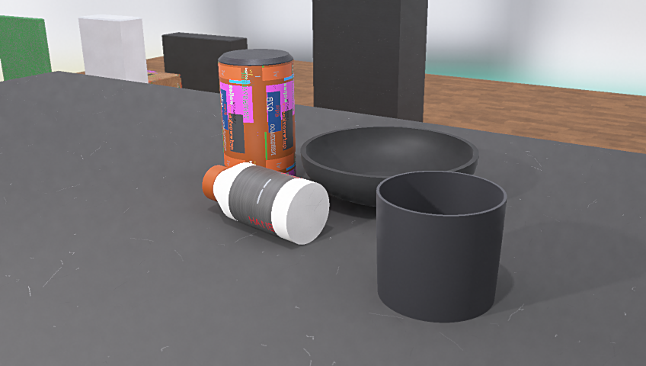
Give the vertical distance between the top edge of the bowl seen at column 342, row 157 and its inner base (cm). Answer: roughly 3.6 centimeters
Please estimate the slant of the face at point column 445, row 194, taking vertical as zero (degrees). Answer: roughly 1°
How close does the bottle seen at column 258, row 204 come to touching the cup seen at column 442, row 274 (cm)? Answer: roughly 7.4 centimeters
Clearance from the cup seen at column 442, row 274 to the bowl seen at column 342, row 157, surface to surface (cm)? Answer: roughly 6.6 centimeters
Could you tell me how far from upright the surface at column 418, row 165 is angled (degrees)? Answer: roughly 58°
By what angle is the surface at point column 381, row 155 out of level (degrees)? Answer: roughly 40°
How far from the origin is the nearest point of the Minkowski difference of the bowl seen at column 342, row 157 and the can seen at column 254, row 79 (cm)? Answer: roughly 0.8 centimeters
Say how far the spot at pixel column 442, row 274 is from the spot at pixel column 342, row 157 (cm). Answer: roughly 27.6 centimeters
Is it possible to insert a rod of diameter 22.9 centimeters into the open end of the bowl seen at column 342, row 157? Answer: no
